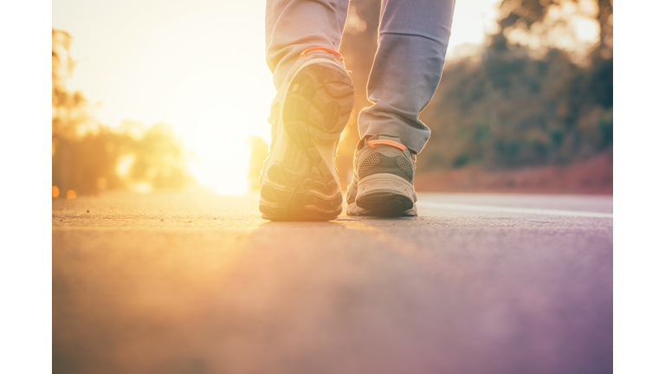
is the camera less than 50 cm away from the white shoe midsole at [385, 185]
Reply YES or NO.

NO

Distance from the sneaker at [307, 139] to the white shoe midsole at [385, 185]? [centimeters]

13.0 cm

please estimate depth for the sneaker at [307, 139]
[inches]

24.9 in

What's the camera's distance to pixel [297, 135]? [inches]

24.9 in

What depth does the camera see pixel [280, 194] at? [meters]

0.621 m

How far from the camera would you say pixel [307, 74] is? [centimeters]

61.6 cm

